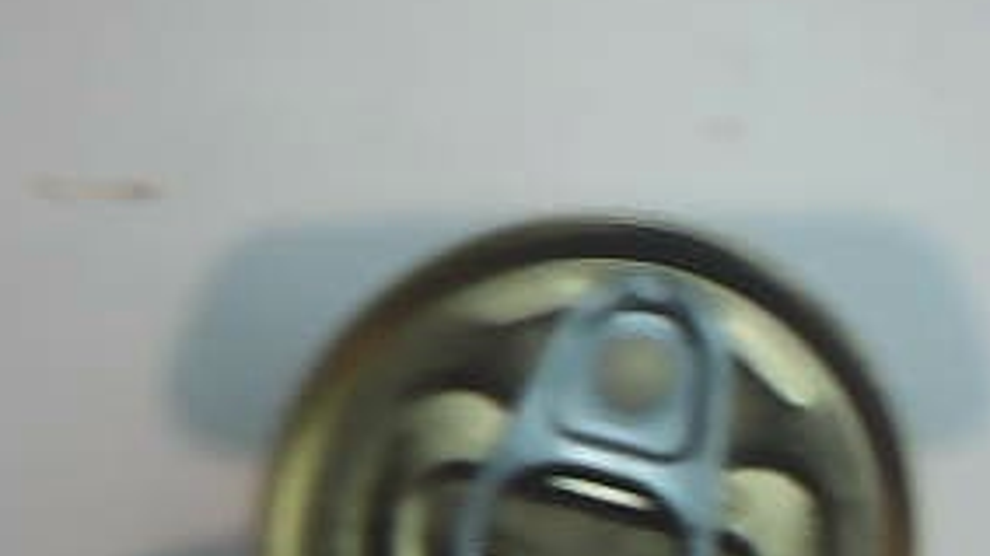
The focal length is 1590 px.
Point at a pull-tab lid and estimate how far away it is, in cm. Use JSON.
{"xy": [589, 554], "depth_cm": 13.0}
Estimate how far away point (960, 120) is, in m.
0.172
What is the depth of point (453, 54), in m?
0.179
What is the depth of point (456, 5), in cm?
18.1
